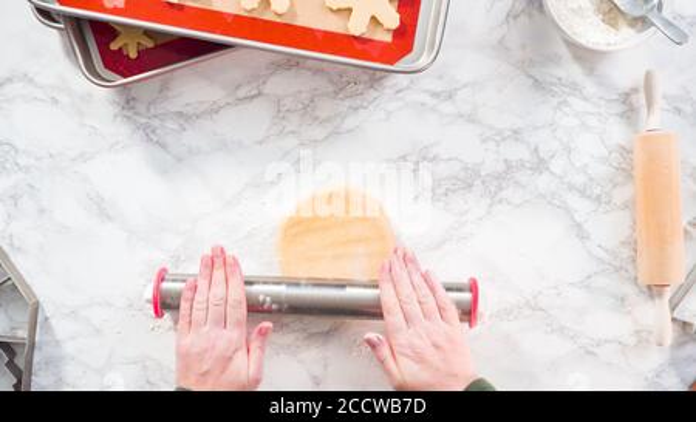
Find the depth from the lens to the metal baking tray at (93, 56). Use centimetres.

126cm.

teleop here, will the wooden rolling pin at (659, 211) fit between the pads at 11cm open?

Yes.

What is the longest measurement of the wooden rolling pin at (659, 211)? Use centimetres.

33cm.

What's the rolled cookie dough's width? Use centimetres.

14cm.

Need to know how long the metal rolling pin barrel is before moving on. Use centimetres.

39cm.

